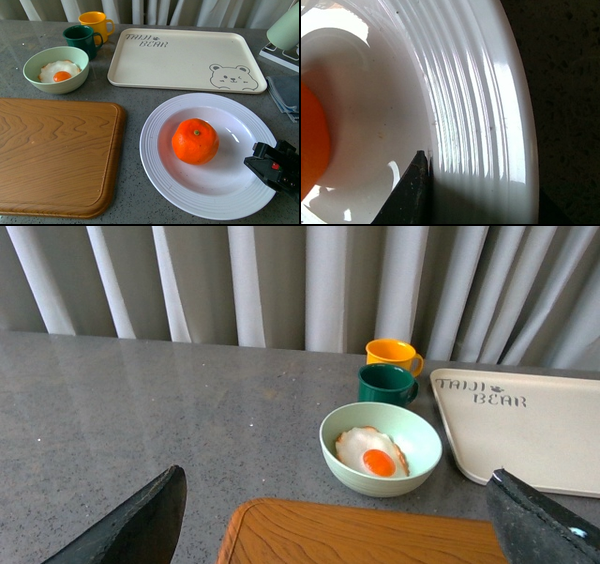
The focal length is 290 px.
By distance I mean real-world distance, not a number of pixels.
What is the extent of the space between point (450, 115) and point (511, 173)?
2.2cm

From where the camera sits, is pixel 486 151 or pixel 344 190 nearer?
pixel 486 151

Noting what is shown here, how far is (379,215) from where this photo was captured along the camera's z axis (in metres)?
0.07

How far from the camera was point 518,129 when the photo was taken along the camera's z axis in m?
0.07

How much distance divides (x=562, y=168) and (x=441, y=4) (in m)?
0.07

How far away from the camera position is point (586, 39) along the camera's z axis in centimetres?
9.4

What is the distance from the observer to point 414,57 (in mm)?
84

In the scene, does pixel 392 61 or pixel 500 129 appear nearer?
pixel 500 129

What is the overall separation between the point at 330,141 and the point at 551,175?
9.9cm

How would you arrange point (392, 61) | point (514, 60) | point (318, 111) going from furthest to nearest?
point (318, 111)
point (392, 61)
point (514, 60)

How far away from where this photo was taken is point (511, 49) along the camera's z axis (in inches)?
2.56

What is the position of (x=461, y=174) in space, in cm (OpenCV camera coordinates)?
(0.3, 1.6, 7.9)

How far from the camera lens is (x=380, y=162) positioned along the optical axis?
0.13m

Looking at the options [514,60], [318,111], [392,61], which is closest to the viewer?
[514,60]

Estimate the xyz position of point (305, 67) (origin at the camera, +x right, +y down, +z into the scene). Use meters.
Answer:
(-0.071, -0.022, 0.139)

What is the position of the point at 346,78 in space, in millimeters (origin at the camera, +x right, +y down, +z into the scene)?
(-47, -15, 129)

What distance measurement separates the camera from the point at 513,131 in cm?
6.8

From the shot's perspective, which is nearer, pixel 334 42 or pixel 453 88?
pixel 453 88

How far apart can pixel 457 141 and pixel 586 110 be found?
0.05 m

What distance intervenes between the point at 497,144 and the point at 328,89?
0.315 feet

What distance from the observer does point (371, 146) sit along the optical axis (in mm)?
127

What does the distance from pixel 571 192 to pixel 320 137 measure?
10.6 cm

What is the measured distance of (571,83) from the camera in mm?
98
